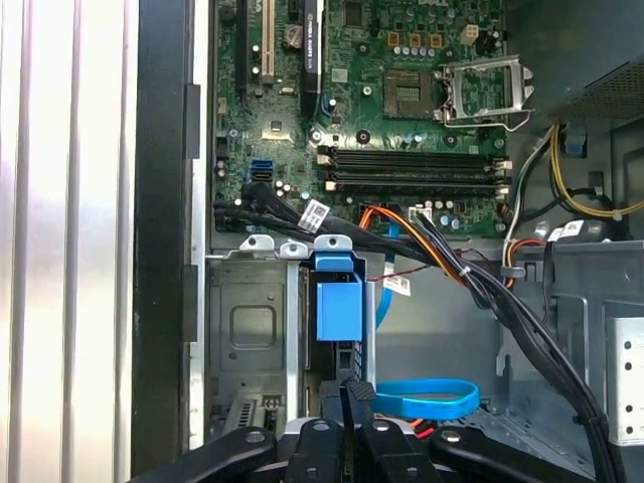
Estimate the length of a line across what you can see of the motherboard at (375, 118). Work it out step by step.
Real span ≈ 22.9 cm
Endpoints: (214, 118), (493, 118)
Span in the image = 493 − 214 = 279 px
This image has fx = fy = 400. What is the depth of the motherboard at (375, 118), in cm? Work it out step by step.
Distance from the camera = focal length × real span ÷ span in the image = 400 × 22.9 ÷ 279 = 32.8 cm
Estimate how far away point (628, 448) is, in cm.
21.6
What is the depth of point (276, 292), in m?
0.332
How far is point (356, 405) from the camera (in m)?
0.143
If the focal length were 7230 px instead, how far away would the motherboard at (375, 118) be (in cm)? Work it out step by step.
Distance from the camera = focal length × real span ÷ span in the image = 7230 × 22.9 ÷ 279 = 593.4 cm
